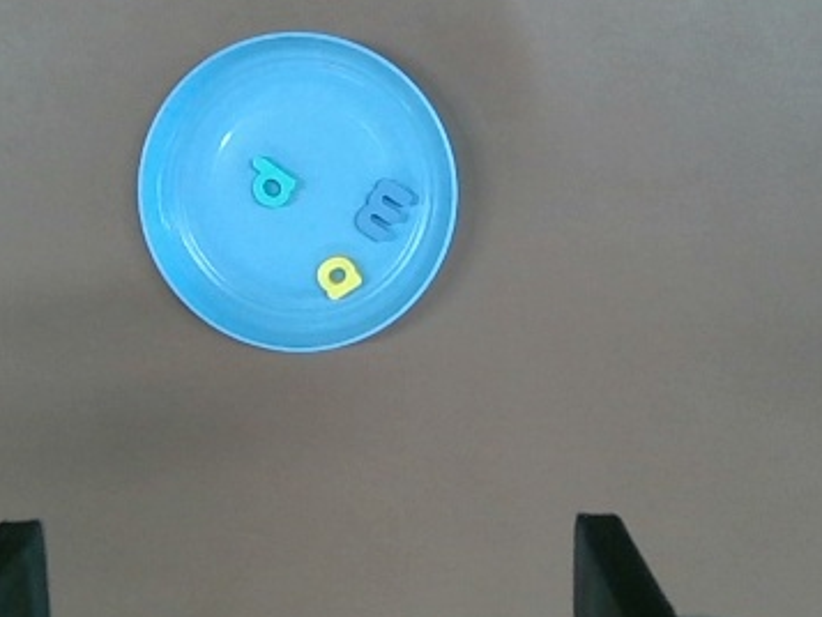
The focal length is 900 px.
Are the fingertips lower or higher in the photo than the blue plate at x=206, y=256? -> lower
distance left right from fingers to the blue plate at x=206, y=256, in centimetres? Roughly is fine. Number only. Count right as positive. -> -10
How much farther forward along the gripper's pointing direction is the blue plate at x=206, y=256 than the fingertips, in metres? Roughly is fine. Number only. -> 0.41
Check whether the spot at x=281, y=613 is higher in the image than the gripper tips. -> no
